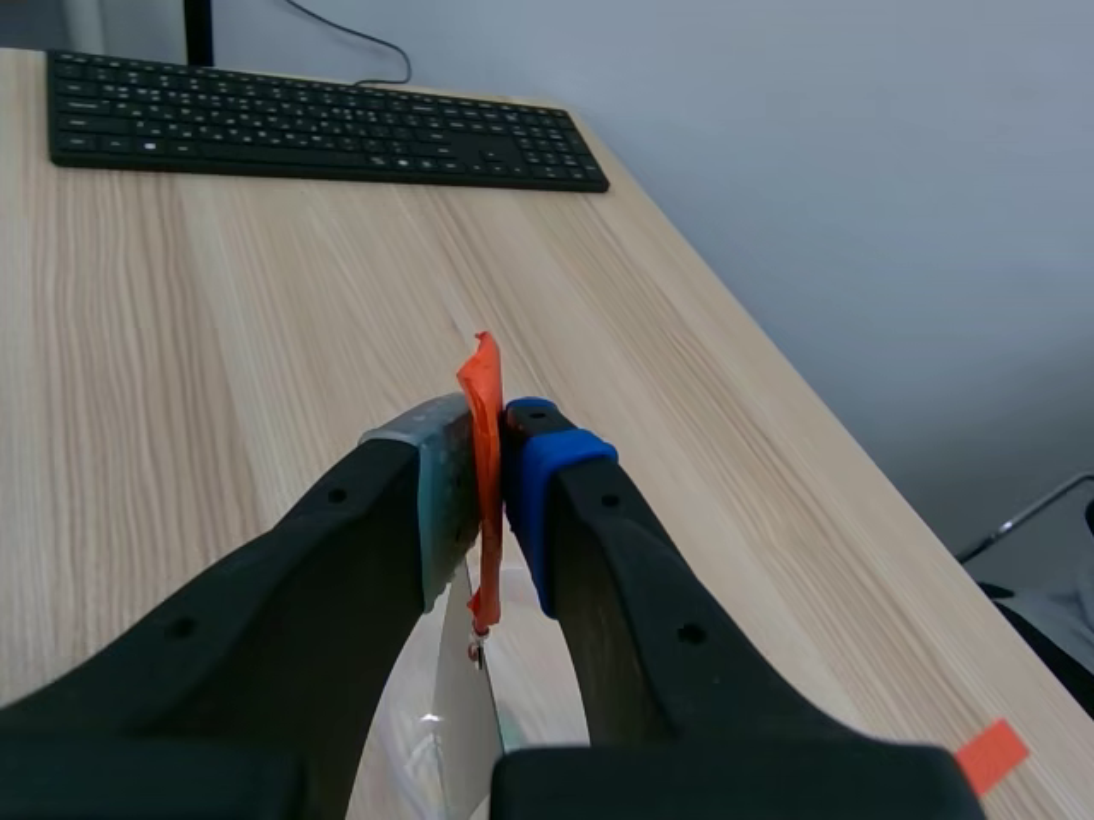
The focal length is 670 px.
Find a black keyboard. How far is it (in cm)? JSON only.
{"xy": [130, 115], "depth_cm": 44.1}
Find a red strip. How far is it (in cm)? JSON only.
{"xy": [997, 750], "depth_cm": 35.0}
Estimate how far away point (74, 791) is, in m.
0.042
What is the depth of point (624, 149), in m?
0.713
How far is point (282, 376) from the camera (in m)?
0.362
